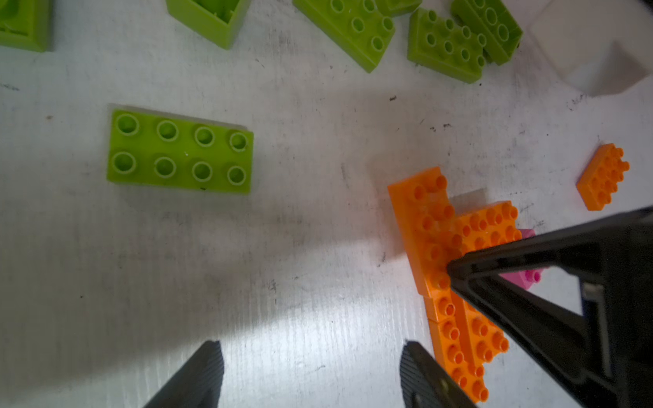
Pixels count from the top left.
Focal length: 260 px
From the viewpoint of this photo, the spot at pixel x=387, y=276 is 18 centimeters away.
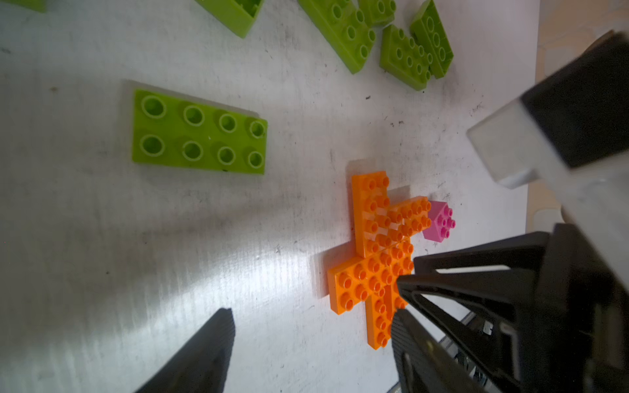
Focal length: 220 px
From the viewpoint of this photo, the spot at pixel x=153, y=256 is 11 centimeters away.
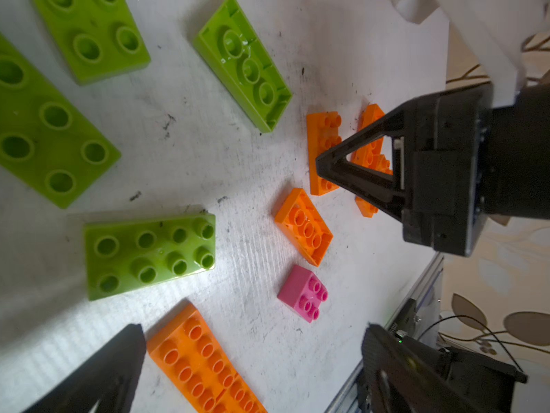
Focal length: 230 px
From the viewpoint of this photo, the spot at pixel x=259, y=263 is 17 centimeters away.
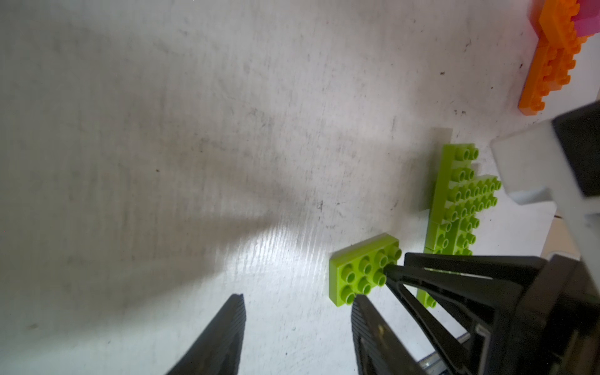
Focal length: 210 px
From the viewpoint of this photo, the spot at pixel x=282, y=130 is 11 centimeters away.
